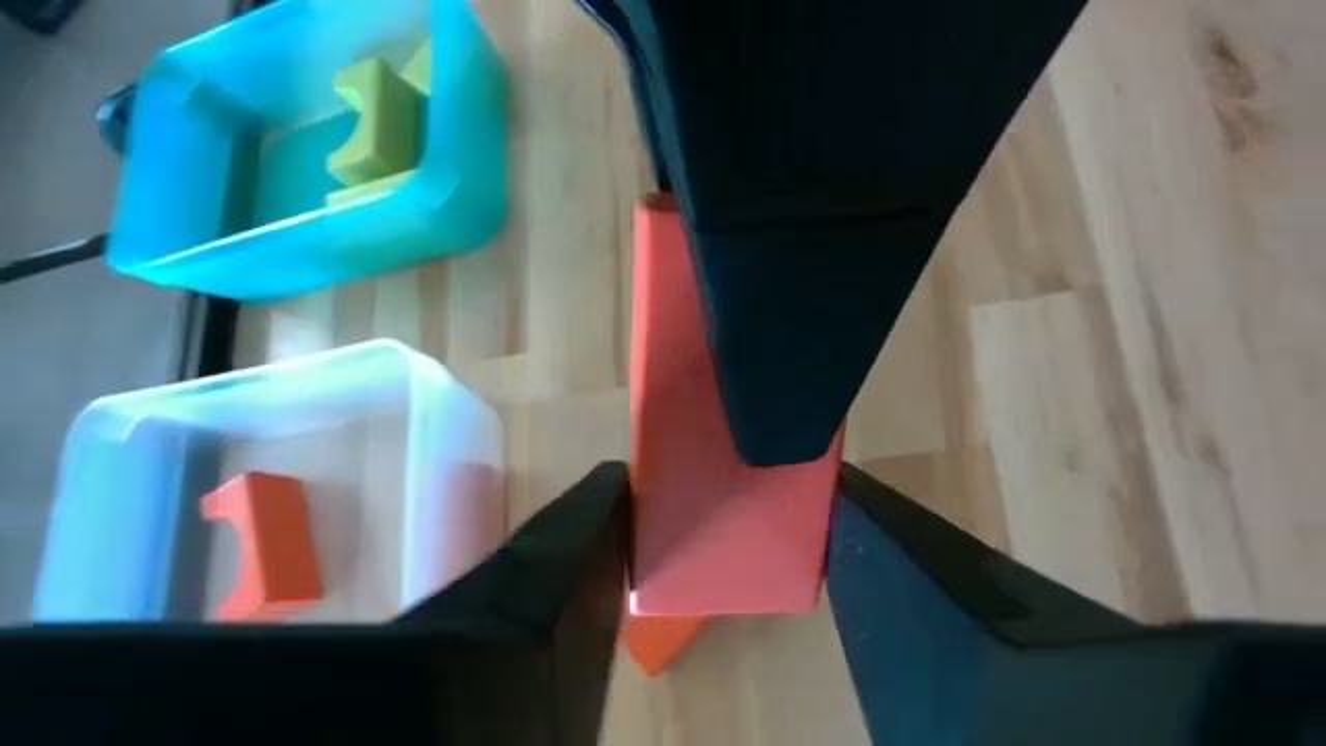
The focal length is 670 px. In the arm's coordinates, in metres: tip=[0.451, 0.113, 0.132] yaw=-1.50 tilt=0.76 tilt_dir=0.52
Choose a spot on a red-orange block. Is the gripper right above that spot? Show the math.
Red-orange block: at (260, 504)
Going straight down, the gripper lands at: (730, 496)
Offset right in the image ≈ -0.248 m
Offset up in the image ≈ 0.025 m
Image right, in the arm's axes = (cos(yaw), sin(yaw)) = (cos(-1.50), sin(-1.50)) = (0.071, -0.997)
Image up, in the arm's axes = (-sin(yaw), cos(yaw)) = (0.997, 0.071)
Move = offset right × image right + offset up × image up = -0.248 × (0.071, -0.997) + 0.025 × (0.997, 0.071) = (0.007, 0.249) m
Goal = tip + move = (0.451, 0.113) + (0.007, 0.249) = (0.458, 0.362) m
Distance to move = √(0.007² + 0.249²) = 0.249 m
Lined up (within 0.02 m)? 0.249 ≥ 0.02, so no
